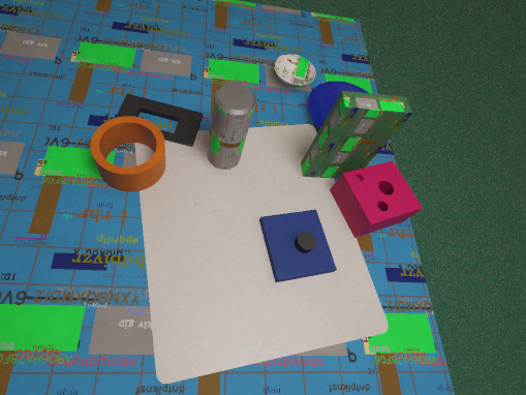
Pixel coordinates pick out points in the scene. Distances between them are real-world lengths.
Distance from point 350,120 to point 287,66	27.9 centimeters
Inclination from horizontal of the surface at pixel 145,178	90°
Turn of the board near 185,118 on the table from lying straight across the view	9°
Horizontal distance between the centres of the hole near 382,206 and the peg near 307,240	12.1 centimeters
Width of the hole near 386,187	2.4 centimeters
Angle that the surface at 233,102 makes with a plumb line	89°
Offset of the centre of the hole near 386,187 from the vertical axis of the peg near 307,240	14.6 centimeters
